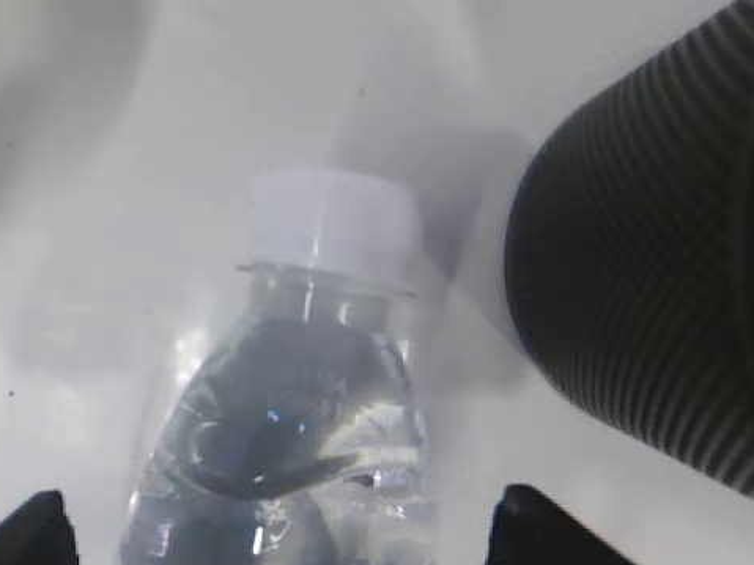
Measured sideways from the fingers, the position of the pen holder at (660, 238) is 4.5 centimetres right.
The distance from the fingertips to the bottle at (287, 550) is 0.7 centimetres.
